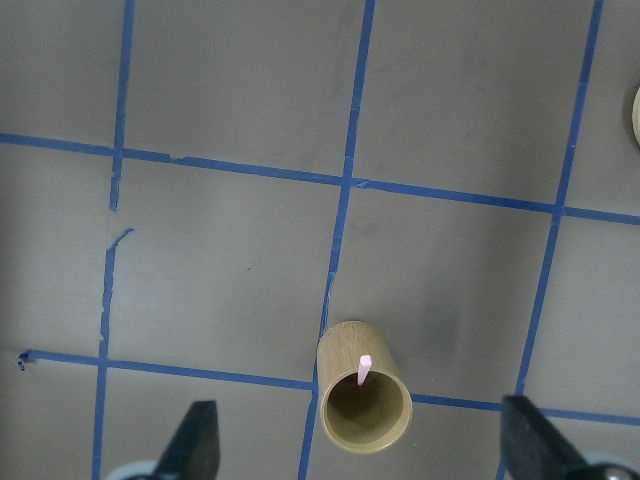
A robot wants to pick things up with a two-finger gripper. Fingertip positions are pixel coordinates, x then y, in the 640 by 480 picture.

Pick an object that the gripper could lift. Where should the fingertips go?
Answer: [[315, 405], [410, 385]]

